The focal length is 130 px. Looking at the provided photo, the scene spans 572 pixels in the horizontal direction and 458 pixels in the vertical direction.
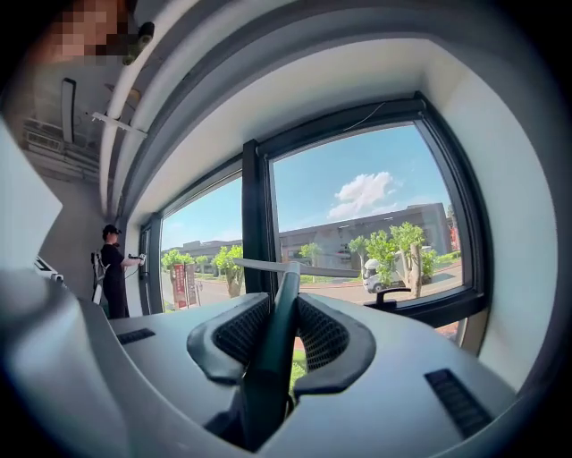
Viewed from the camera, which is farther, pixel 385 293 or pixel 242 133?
pixel 242 133

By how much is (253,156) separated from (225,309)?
0.709 metres

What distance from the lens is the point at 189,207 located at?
3.591ft

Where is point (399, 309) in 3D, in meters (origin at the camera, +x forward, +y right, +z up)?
(0.337, 0.398, -0.288)

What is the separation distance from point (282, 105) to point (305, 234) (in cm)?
59.6

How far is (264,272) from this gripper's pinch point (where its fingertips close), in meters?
0.464

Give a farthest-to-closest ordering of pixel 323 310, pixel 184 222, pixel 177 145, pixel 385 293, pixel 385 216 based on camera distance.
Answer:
pixel 184 222
pixel 177 145
pixel 385 216
pixel 385 293
pixel 323 310

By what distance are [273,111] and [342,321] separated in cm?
73.5

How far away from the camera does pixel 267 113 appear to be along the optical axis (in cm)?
51.5

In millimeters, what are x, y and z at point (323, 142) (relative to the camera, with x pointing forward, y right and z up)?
(566, 190, 396)

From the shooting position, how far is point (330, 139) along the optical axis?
1.764 feet

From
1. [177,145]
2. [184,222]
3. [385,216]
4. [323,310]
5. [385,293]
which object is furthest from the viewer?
[184,222]

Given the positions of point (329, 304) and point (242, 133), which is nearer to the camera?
point (329, 304)

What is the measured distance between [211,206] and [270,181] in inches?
21.83

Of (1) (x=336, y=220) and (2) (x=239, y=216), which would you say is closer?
(1) (x=336, y=220)

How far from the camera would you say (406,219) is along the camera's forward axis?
43.2 centimetres

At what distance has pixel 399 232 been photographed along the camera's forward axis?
442 mm

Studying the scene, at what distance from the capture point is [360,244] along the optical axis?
0.501 metres

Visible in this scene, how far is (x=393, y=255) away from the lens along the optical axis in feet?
1.434

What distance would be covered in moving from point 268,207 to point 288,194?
133mm

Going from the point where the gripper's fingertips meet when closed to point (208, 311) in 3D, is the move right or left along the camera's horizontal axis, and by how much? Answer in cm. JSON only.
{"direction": "left", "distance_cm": 3.6}

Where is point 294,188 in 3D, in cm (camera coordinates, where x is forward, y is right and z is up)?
(65.4, 5.4, 18.9)

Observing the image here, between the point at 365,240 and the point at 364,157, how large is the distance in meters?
0.372

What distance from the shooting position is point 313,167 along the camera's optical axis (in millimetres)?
626

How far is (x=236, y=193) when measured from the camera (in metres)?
0.828

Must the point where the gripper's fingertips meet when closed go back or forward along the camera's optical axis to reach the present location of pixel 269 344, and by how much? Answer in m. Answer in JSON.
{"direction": "back", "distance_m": 0.037}

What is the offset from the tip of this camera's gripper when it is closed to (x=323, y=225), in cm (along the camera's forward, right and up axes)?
(46.5, 18.1, 5.6)
